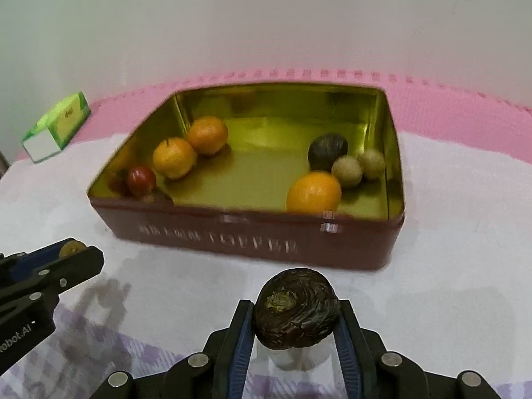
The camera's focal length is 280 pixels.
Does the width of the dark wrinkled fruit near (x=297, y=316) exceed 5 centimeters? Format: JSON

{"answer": false}

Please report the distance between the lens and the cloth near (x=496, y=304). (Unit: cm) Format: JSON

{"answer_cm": 15.1}

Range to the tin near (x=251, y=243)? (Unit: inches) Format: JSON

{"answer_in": 6.7}

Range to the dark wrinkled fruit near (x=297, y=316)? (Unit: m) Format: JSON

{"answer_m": 0.102}

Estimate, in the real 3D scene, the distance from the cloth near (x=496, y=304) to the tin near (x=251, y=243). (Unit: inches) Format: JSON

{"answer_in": 6.9}

